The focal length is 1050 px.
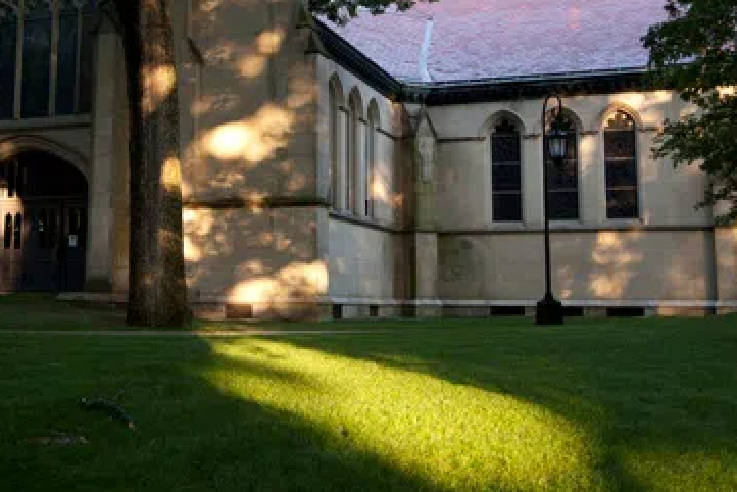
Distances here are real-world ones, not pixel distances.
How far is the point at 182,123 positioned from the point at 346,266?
5.49 metres

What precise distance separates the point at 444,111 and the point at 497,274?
5.09 metres

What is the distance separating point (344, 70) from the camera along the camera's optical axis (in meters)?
26.1

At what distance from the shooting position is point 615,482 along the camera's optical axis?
5.58 meters

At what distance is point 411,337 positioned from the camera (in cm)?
1476

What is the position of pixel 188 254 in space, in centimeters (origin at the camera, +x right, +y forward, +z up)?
(-416, 2407, -18)

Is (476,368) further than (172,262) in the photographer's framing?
No

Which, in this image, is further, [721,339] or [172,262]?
[172,262]

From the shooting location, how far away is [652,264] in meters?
30.3

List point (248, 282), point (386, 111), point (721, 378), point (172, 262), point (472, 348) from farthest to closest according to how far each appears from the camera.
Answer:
point (386, 111), point (248, 282), point (172, 262), point (472, 348), point (721, 378)

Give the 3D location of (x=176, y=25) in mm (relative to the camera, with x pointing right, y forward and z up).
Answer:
(-4491, 23951, 5161)

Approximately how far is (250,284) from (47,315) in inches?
196

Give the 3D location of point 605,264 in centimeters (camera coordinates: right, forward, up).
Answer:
(664, 3056, -47)

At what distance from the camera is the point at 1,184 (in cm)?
2621

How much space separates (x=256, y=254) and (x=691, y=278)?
1311cm

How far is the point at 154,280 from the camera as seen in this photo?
1713 centimetres

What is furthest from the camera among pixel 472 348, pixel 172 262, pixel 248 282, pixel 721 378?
pixel 248 282

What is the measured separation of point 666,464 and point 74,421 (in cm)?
342

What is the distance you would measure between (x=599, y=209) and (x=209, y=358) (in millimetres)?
22887

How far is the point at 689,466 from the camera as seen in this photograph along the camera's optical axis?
5.94 m

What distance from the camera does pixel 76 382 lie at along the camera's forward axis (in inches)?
302

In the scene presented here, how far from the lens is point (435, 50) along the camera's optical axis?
32.9 metres

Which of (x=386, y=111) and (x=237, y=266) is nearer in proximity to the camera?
(x=237, y=266)
